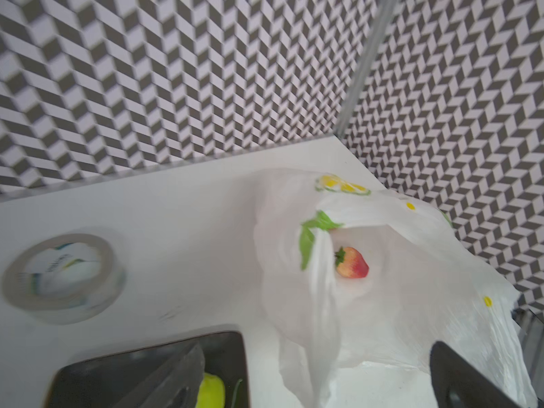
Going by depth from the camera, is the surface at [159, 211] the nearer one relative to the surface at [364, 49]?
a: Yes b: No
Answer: a
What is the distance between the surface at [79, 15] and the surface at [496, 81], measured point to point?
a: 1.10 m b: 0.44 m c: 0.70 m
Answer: c
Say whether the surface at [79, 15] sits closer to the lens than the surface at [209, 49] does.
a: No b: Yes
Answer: b
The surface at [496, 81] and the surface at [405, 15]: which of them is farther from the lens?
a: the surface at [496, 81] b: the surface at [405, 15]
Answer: b
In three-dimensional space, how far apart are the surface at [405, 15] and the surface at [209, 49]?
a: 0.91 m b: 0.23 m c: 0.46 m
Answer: c
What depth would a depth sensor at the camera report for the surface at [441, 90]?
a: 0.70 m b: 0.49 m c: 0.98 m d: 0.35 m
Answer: b
